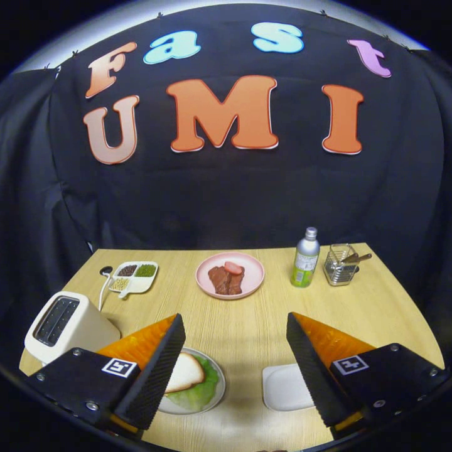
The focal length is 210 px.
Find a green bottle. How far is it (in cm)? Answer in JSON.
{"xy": [307, 255], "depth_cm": 48.8}
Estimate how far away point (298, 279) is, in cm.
53.7
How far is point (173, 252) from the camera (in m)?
0.763
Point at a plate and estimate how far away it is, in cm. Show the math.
Position in the image: (253, 269)
Opposite edges: (195, 275), (263, 275)
Size in pixels = 263 − 195 = 68 px
True size ≈ 20.7 cm
Distance from the camera = focal length × true size / size in pixels = 210 × 20.7 / 68 = 63.9 cm
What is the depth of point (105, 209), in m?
0.882
